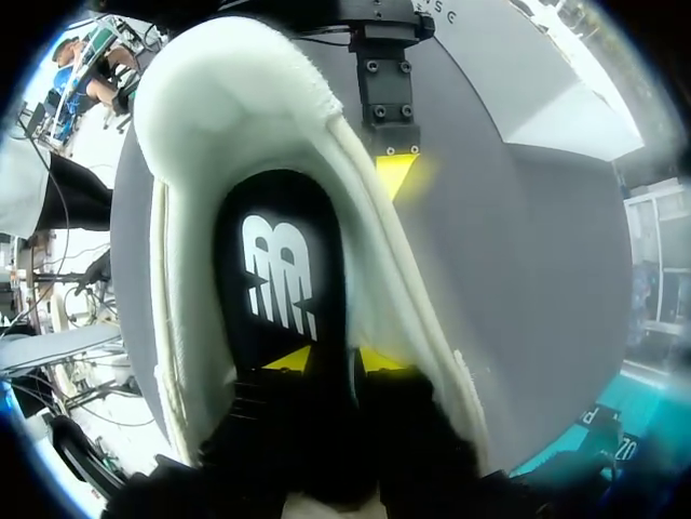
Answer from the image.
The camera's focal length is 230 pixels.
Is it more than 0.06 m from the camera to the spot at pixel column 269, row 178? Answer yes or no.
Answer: yes
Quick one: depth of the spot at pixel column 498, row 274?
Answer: Close to 13.0 cm.
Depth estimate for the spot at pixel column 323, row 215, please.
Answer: Somewhere near 12.1 cm.
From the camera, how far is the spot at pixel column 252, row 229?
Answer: I'd say 11.8 cm.
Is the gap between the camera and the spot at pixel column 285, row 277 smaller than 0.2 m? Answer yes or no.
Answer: yes
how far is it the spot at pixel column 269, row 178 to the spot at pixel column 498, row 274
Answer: Roughly 15.8 cm.
